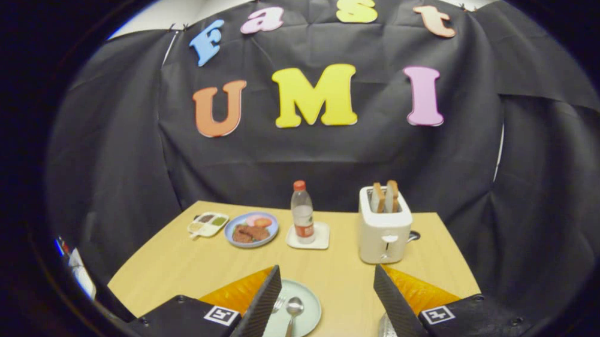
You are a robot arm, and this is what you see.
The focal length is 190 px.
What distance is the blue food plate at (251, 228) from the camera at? about 62.5 centimeters
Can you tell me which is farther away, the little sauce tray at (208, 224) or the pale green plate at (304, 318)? the little sauce tray
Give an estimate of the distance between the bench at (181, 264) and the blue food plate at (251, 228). about 30.3 centimeters
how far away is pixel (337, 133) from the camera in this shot about 77.5 centimeters
